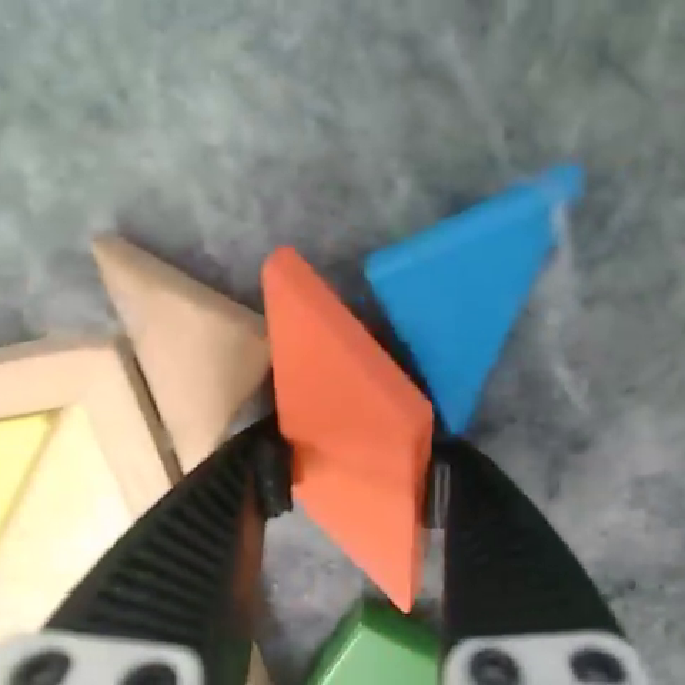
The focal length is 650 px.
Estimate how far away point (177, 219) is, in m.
0.104
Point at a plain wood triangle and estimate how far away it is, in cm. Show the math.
Position in the image: (186, 344)
Endpoints: (137, 356), (248, 309)
Span in the image = √((248 - 137)² + (356 - 309)²) = 121 px
Actual span ≈ 2.1 cm
Depth = focal length × actual span / span in the image = 650 × 2.1 / 121 = 11.3 cm
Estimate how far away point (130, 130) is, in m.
0.099
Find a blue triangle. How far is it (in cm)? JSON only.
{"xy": [471, 286], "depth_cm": 9.9}
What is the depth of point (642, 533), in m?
0.124
